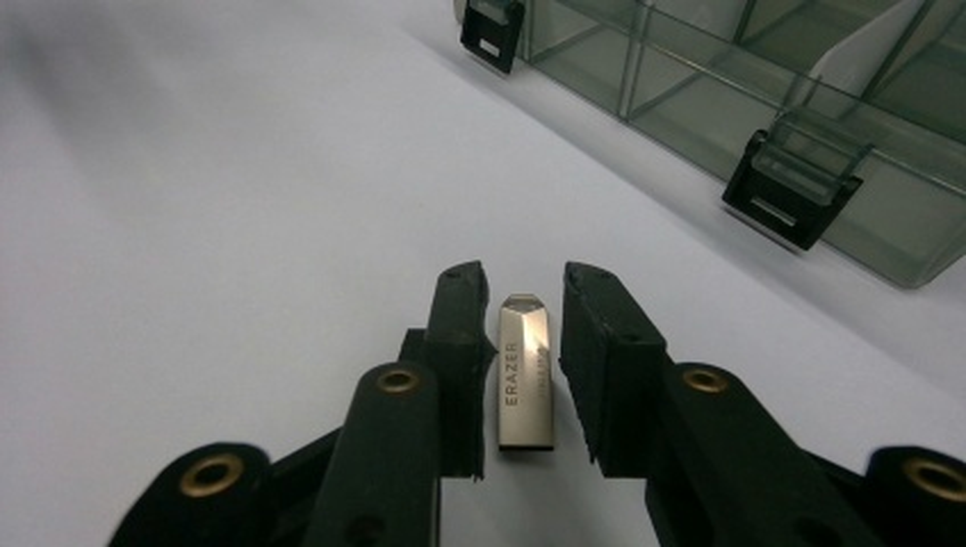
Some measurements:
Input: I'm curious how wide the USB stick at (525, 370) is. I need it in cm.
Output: 1.1 cm
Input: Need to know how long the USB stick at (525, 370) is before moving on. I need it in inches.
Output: 1.4 in
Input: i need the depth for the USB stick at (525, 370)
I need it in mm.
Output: 108 mm
